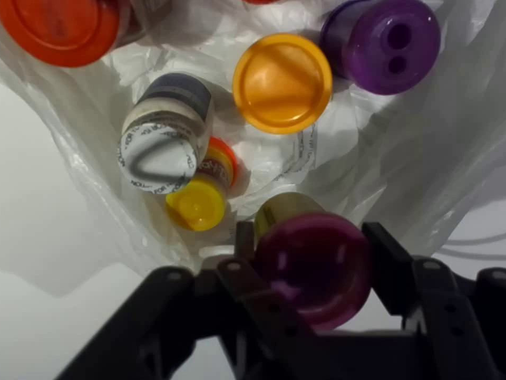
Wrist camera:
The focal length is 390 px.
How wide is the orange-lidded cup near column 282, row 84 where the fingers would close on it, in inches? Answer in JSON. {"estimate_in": 2}
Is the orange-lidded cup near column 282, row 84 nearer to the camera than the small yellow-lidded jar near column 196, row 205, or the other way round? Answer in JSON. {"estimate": "orange-lidded cup"}
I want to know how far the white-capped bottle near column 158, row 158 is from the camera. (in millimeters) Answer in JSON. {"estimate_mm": 188}
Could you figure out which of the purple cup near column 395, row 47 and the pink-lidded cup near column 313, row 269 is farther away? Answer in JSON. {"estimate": "purple cup"}
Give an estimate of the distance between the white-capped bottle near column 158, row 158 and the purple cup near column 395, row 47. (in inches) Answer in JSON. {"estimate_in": 5}
